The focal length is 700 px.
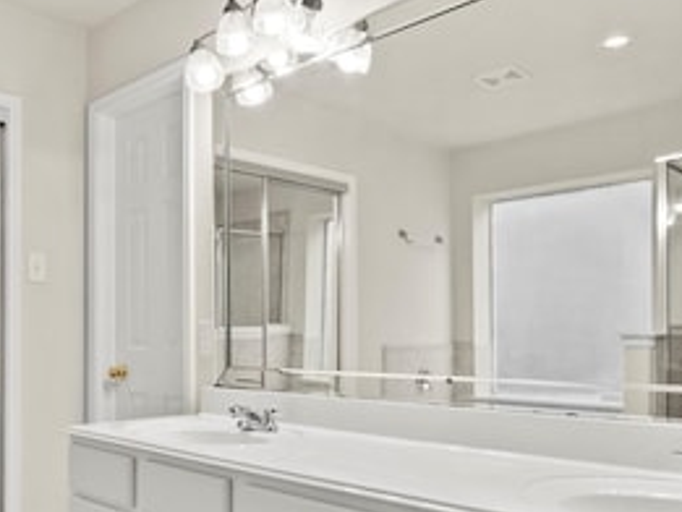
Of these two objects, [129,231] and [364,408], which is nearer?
[364,408]

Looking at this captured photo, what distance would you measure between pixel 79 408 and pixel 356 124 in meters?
1.76

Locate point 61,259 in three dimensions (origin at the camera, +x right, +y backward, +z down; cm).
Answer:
(-123, -293, 2)

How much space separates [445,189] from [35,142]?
1853mm

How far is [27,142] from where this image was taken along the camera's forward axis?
287 cm

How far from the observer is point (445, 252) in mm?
1931

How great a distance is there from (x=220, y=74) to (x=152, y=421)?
118 centimetres

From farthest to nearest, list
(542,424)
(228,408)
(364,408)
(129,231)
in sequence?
(129,231) > (228,408) > (364,408) > (542,424)

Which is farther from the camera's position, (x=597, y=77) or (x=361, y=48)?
(x=361, y=48)

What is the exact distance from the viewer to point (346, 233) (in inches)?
84.3

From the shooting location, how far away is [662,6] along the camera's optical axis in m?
1.67

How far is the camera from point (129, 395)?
279 centimetres

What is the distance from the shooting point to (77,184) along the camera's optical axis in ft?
9.95

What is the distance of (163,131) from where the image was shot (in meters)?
2.84

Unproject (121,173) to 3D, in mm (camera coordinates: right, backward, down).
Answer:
(-971, -3011, -349)

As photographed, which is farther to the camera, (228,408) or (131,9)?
(131,9)

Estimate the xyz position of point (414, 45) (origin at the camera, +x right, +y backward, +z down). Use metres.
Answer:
(0.17, -2.06, -0.55)

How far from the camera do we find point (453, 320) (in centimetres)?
189

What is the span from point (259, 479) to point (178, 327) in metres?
1.30

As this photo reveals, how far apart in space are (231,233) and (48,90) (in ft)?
3.90

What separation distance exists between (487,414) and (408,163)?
72cm

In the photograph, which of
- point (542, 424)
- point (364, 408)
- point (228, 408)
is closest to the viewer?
point (542, 424)

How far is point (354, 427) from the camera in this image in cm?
203
